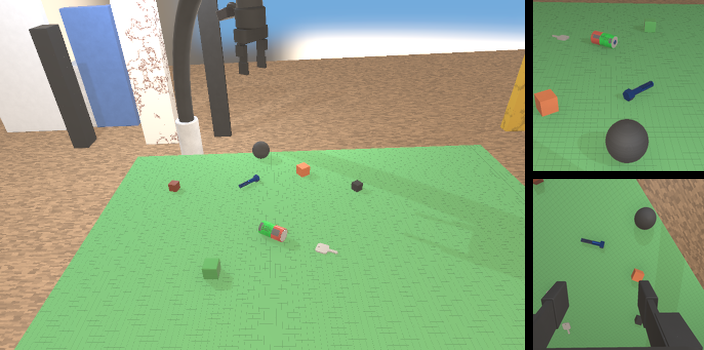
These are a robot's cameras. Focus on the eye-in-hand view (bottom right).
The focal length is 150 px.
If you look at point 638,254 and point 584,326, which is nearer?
point 638,254

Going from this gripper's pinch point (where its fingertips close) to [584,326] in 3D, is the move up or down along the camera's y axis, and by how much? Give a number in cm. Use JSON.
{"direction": "down", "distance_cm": 19.8}

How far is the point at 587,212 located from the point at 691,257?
1178mm

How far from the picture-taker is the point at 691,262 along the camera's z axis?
4.392 ft

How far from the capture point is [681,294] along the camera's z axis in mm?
488

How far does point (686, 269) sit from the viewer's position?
461mm

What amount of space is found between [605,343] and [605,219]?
0.448 meters

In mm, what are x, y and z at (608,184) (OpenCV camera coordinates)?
(-25, -211, 385)

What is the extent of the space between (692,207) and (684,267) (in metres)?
0.954

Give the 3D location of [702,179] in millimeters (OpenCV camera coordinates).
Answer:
(636, -647, 1132)

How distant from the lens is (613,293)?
484 mm

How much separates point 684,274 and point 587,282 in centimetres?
30.7

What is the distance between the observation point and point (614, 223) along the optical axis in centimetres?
41.6

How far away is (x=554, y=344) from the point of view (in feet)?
1.805

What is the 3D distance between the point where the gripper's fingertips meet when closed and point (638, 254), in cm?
32.7

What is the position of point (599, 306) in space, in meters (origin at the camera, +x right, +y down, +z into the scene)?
(-0.065, 0.142, 0.499)

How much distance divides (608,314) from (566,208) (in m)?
0.365

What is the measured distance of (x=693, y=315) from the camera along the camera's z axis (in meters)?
0.514

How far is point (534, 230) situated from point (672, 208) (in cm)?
108.7

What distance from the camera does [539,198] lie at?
393 millimetres

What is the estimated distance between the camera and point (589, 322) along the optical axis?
519mm
